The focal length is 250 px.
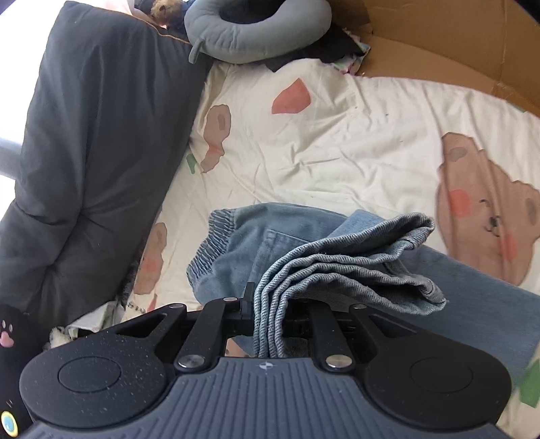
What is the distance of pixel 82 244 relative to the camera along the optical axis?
48.6cm

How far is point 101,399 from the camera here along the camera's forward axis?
0.126 ft

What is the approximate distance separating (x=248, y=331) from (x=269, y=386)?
45mm

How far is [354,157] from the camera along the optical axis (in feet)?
1.189

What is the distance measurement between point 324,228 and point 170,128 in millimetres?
388

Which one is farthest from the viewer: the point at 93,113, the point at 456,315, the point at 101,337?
the point at 93,113

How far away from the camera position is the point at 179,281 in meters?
0.522

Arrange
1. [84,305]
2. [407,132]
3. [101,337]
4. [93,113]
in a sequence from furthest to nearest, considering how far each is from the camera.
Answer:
[84,305] > [93,113] > [407,132] > [101,337]

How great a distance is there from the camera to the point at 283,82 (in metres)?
0.400

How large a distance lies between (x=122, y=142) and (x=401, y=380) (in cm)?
57.2

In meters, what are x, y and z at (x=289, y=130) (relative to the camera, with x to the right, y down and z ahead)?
(0.039, -0.167, 0.407)

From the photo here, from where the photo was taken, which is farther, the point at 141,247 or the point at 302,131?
the point at 141,247

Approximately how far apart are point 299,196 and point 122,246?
17.39 inches

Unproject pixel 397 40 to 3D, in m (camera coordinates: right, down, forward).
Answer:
(0.277, -0.398, 0.362)

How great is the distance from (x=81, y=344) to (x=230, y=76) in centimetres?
55.1

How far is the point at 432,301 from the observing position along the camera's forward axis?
0.118 m

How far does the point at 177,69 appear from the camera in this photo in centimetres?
42.2

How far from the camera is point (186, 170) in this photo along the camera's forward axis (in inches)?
22.60

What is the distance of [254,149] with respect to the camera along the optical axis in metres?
0.449

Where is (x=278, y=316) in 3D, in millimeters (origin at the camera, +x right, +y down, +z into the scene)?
(5, 34, 93)

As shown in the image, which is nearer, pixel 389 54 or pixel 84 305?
pixel 389 54

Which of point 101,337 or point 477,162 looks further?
point 477,162

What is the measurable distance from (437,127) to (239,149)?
1.171 feet
